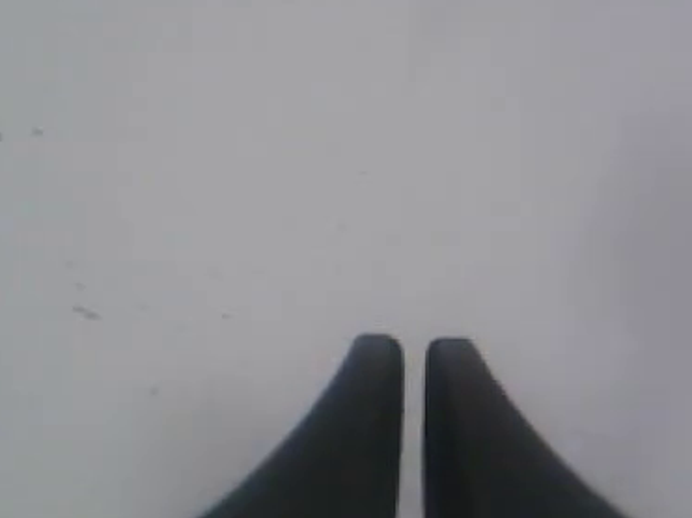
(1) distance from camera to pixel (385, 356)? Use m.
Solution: 0.109 metres
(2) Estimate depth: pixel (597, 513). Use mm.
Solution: 76 millimetres
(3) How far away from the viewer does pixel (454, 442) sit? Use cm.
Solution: 9.0 centimetres
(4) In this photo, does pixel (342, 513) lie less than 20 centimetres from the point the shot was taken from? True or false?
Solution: true
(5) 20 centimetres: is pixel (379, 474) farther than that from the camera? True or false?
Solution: false
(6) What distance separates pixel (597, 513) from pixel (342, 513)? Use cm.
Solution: 2.1 centimetres
